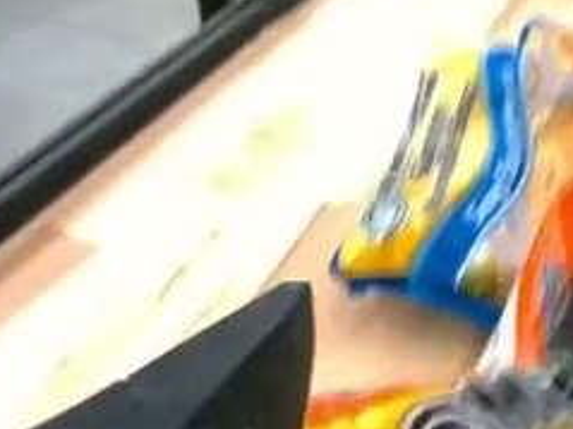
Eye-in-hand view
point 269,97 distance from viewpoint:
47 cm
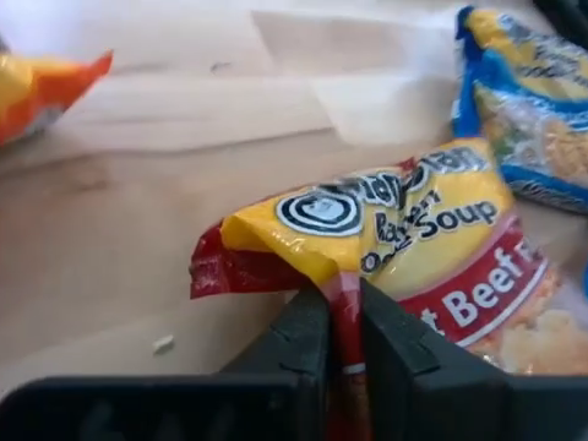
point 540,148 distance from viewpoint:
20 cm
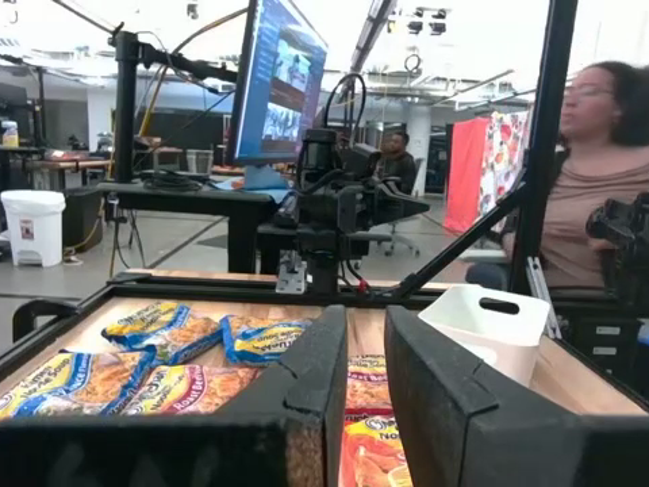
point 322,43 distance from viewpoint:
145 cm
